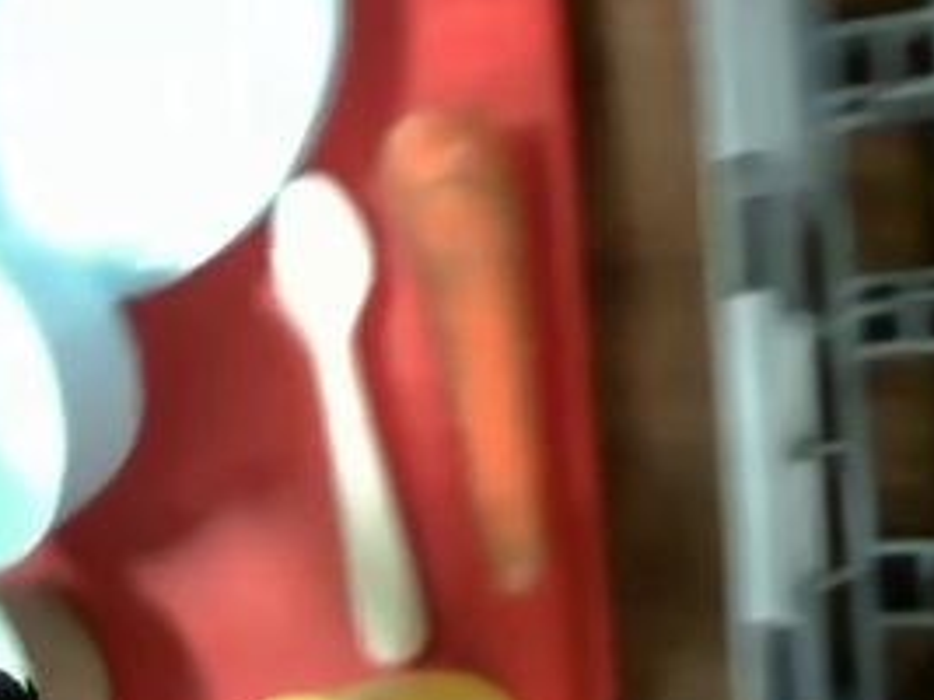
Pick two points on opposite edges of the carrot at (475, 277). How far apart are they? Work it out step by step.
Physical span ≈ 12.5 cm
Endpoints: (429, 114), (545, 525)
Span in pixels = √((545 - 429)² + (525 - 114)²) = 427 px
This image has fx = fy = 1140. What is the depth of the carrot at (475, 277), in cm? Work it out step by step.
Depth = focal length × physical span / span in pixels = 1140 × 12.5 / 427 = 33.4 cm
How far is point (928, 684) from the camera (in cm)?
30.0
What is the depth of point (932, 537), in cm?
30.3
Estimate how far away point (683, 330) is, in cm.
33.9
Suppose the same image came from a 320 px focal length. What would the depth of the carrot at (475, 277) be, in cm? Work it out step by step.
Depth = focal length × physical span / span in pixels = 320 × 12.5 / 427 = 9.4 cm
